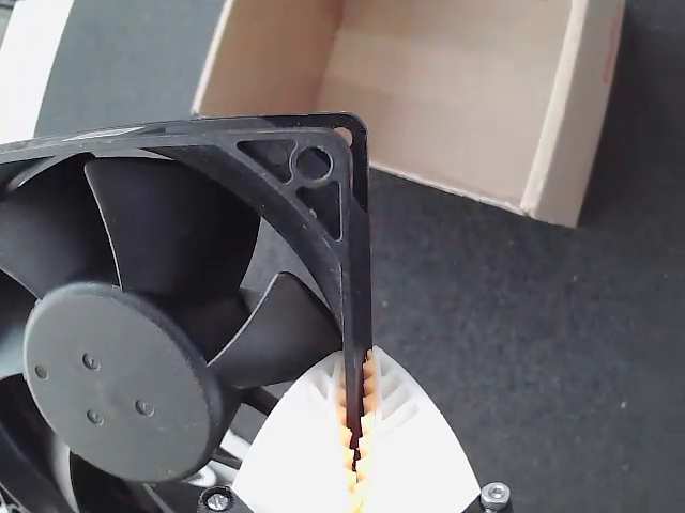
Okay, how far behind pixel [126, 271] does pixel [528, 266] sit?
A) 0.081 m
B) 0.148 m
B) 0.148 m
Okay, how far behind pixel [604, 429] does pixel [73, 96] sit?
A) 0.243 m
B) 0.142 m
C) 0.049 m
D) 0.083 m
A) 0.243 m
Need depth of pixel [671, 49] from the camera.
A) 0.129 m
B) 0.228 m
B) 0.228 m
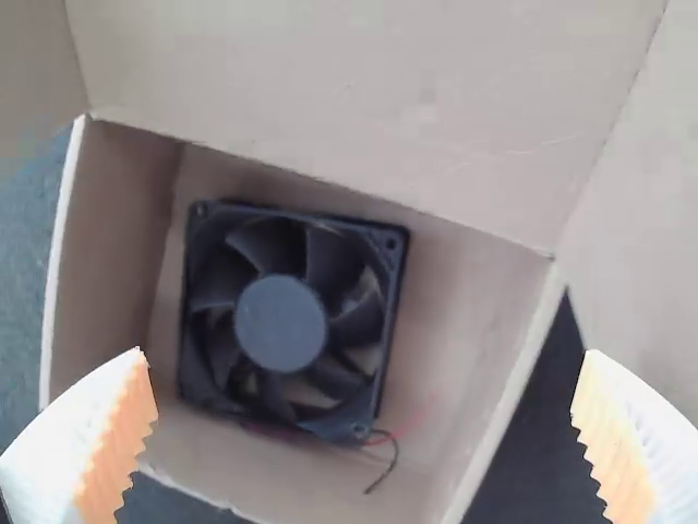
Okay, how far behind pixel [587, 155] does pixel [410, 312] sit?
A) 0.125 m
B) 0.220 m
A) 0.125 m
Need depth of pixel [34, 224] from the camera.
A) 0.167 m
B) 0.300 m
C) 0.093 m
B) 0.300 m
